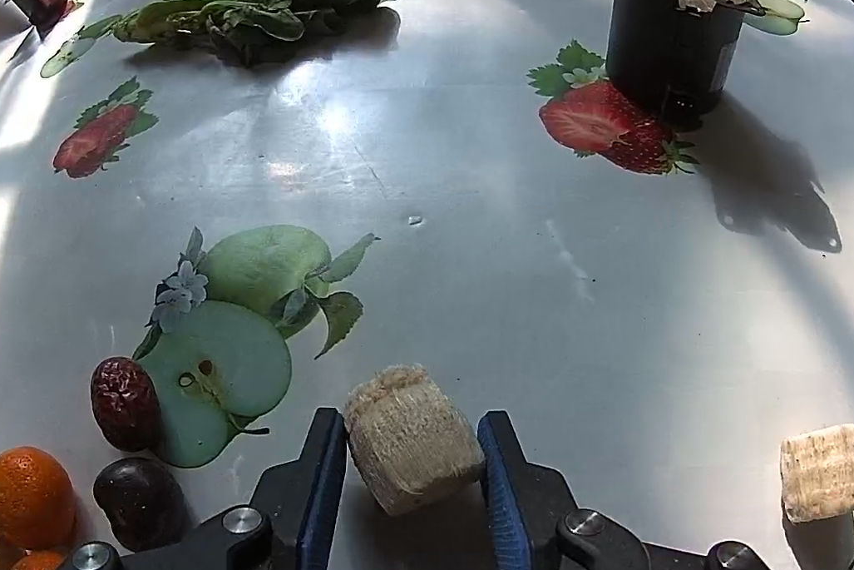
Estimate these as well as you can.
Question: Which way does the black pot @ <673, 37> need to move relative to the camera to reach the beige cylindrical chunk, farther or closer?
Answer: Closer

Question: With the black pot @ <673, 37> as the reference, is the beige cylindrical chunk to its left or right in the image?
Answer: Left

Question: Compared with 1 centimeter, is the beige cylindrical chunk narrower?
Answer: No

